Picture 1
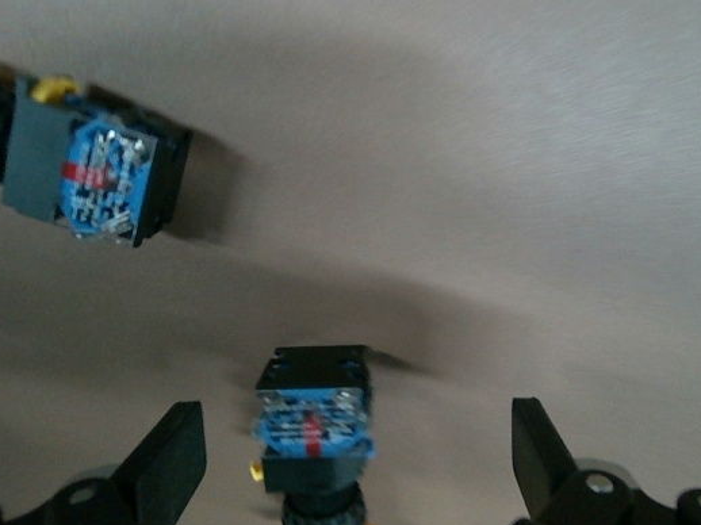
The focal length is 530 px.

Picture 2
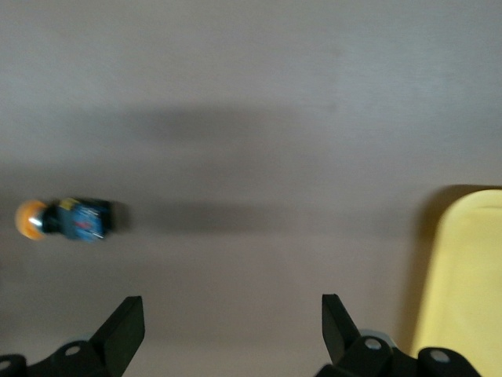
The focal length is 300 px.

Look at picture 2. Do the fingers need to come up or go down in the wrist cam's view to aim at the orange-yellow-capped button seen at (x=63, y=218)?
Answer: Up.
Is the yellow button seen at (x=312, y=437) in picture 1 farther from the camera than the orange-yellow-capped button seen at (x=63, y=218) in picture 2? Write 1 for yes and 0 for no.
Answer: 0
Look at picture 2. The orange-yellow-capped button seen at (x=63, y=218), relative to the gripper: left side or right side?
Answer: Left.
